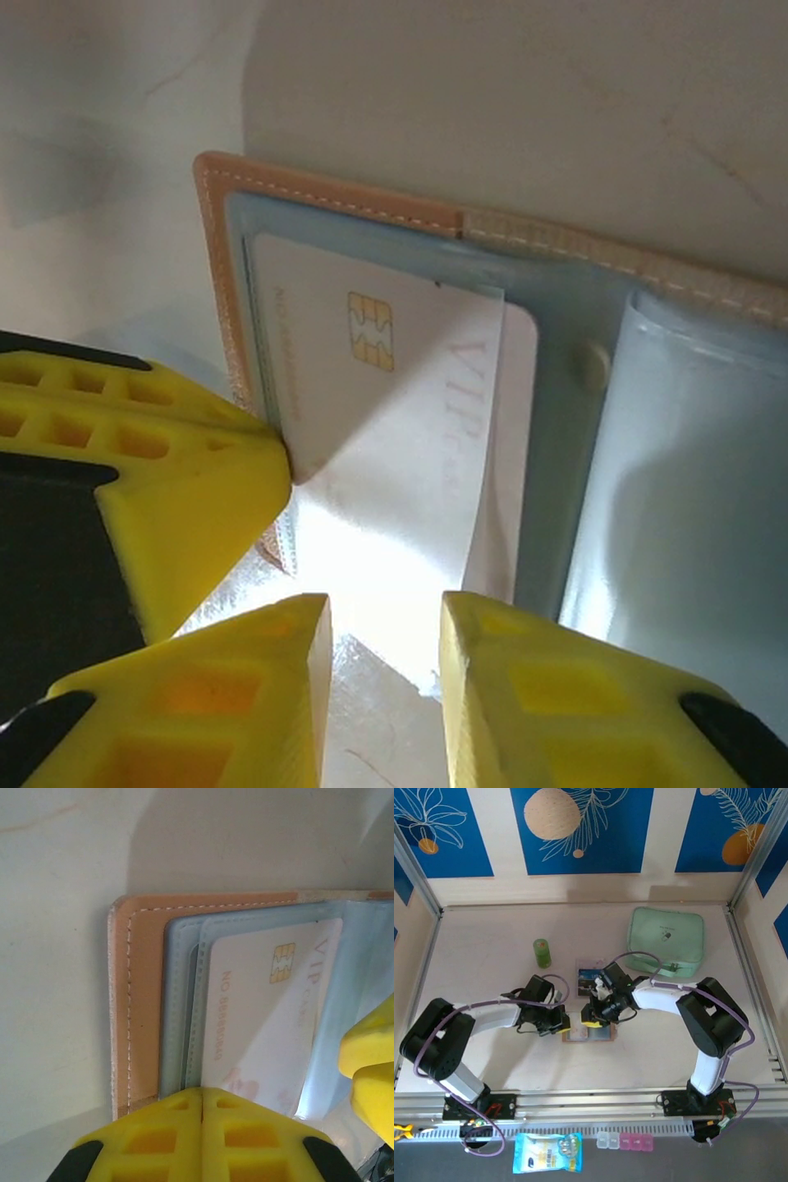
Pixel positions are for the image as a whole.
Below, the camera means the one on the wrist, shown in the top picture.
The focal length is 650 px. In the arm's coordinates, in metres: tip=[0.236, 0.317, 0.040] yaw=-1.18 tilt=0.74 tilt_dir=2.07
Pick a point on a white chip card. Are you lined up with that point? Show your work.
White chip card: at (390, 394)
Spot straight below the gripper: (470, 550)
Gap right in the image: about -0.018 m
Gap up in the image: about 0.022 m
Image right, in the arm's axes = (cos(yaw), sin(yaw)) = (cos(-1.18), sin(-1.18)) = (0.381, -0.925)
Image up, in the arm's axes = (-sin(yaw), cos(yaw)) = (0.925, 0.381)
Move = gap right * image right + gap up * image up = -0.018 * (0.381, -0.925) + 0.022 * (0.925, 0.381) = (0.013, 0.025) m
New position = tip + move = (0.236, 0.317) + (0.013, 0.025) = (0.249, 0.342) m
Length of the move = sqrt(0.013^2 + 0.025^2) = 0.028 m
Lined up (within 0.02 m)? 0.028 >= 0.02, so no
